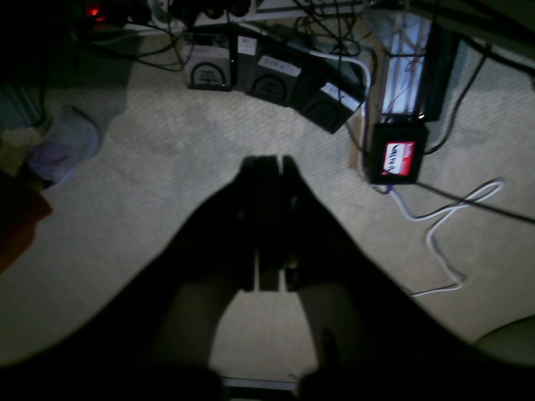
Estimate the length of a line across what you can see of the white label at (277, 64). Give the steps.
Actual span ≈ 7.8 cm
Opposite edges: (260, 59), (300, 72)
Span in pixels = √((300 - 260)² + (72 - 59)²) = 42 px
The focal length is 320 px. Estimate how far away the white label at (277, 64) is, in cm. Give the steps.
Distance = focal length · actual span / span in pixels = 320 · 7.8 / 42 = 59.4 cm
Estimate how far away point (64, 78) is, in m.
0.65
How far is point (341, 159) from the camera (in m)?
0.71
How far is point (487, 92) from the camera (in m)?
0.62
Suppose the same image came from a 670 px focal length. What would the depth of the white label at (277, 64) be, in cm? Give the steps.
Distance = focal length · actual span / span in pixels = 670 · 7.8 / 42 = 124.4 cm
